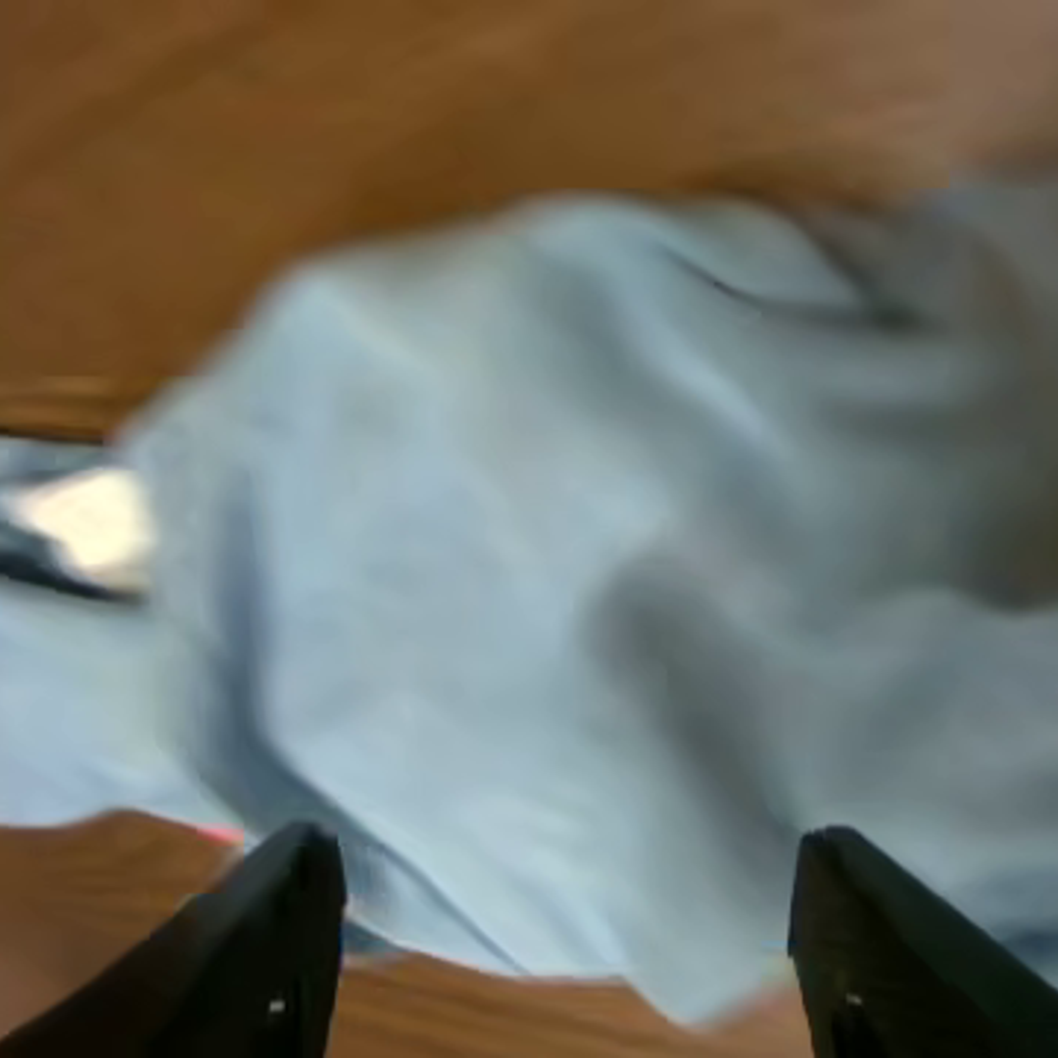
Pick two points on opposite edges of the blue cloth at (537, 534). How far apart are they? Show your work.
Physical span ≈ 15.3 cm
Endpoints: (520, 207), (562, 976)
Span in the image = √((562 − 520)² + (976 − 207)²) = 770 px
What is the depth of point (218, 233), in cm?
21.9
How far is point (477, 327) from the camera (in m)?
0.163
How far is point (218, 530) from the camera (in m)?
0.209
